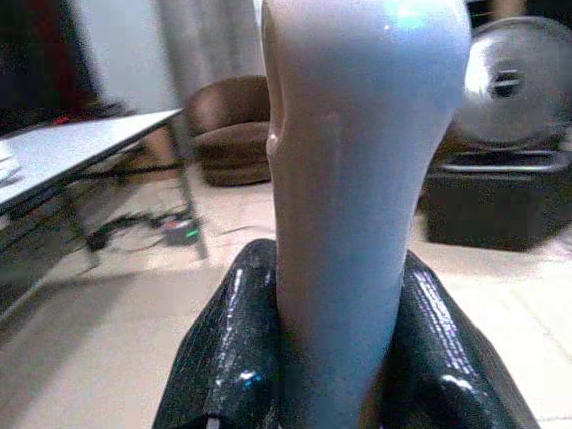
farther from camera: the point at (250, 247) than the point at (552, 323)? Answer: nope
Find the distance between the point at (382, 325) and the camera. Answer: Depth: 6.2 centimetres.
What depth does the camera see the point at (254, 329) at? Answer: Approximately 6.0 centimetres.
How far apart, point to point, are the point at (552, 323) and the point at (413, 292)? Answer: 123.6 centimetres or so.
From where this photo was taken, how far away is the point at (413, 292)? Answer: That's 6.6 centimetres.
